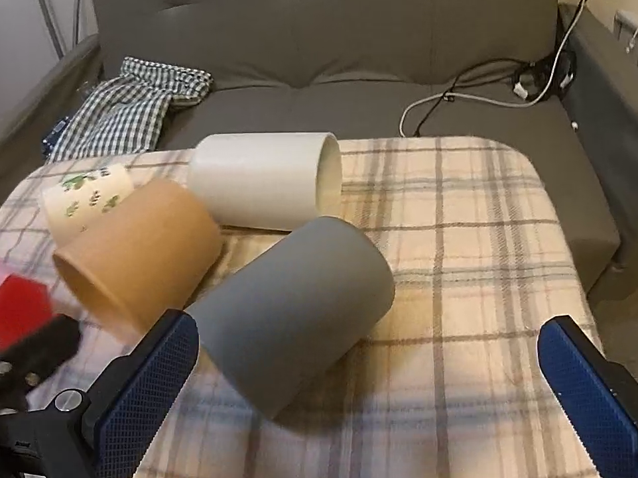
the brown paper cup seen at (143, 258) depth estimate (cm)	19.9
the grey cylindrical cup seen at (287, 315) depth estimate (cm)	17.7
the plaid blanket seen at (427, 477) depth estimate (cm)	16.9
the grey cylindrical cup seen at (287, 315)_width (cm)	6.5
